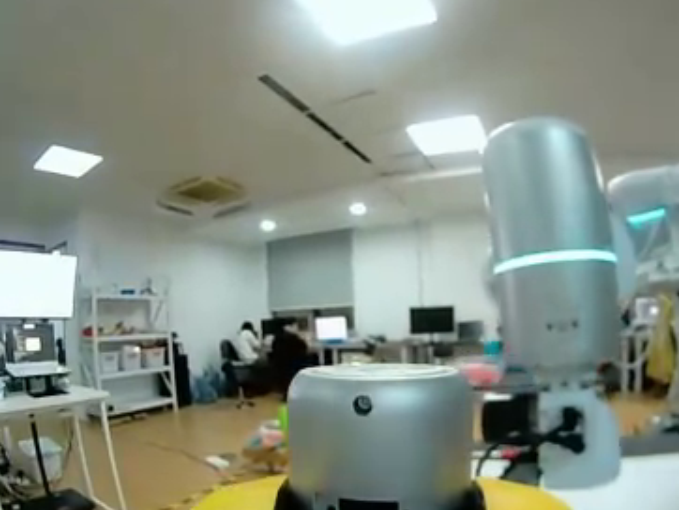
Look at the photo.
Estimate the distance from the camera to pixel [454, 143]. -> roughly 343 centimeters
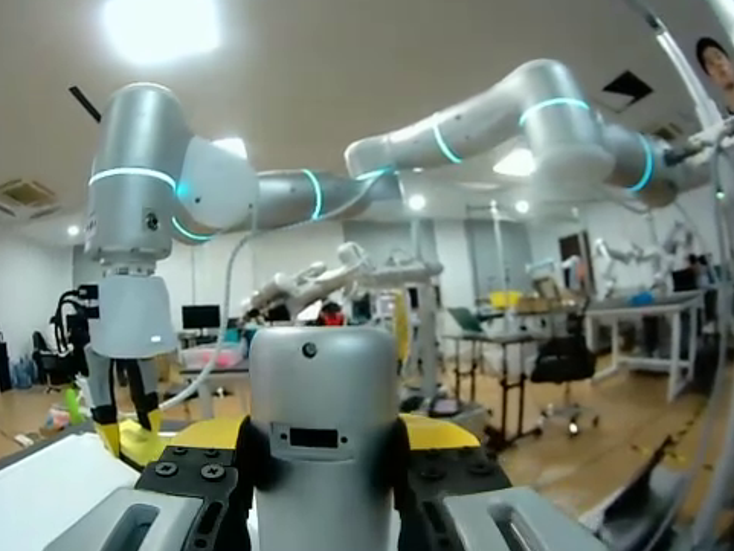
Estimate the distance from the camera to pixel [359, 206]. -> roughly 62 centimeters
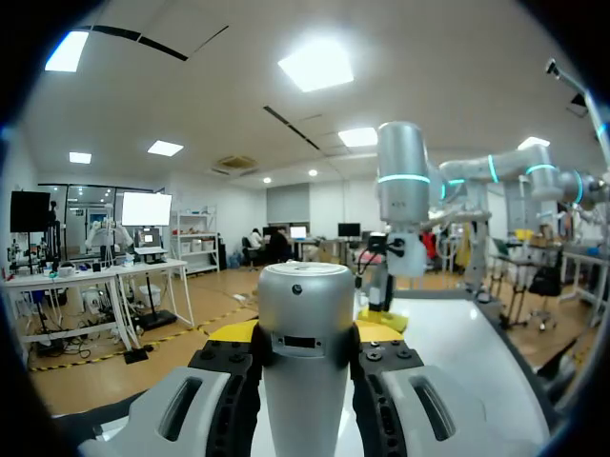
Estimate the distance from the camera to pixel [386, 89]. -> roughly 178 centimeters
